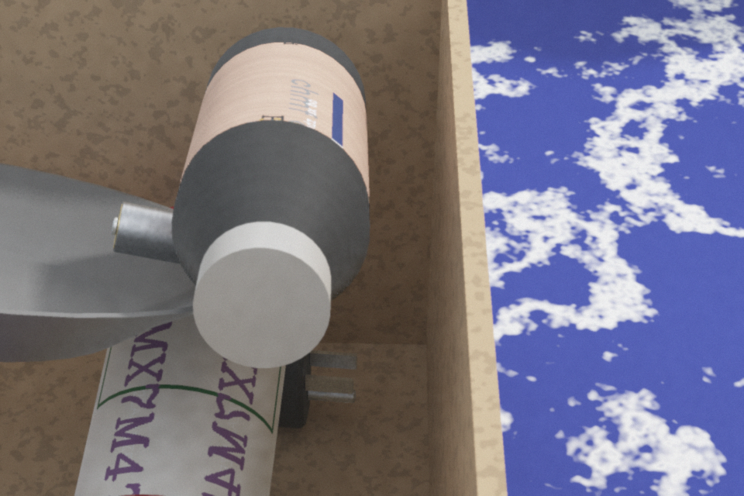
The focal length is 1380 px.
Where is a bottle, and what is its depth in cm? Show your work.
Location: (274, 195)
Edge pixels: (177, 197), (369, 197)
Size in pixels = 369 - 177 = 192 px
Actual size: about 4.6 cm
Distance = focal length * actual size / size in pixels = 1380 * 4.6 / 192 = 33.1 cm
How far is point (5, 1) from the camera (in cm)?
44.4
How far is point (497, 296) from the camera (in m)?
0.560
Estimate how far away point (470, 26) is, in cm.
73.9
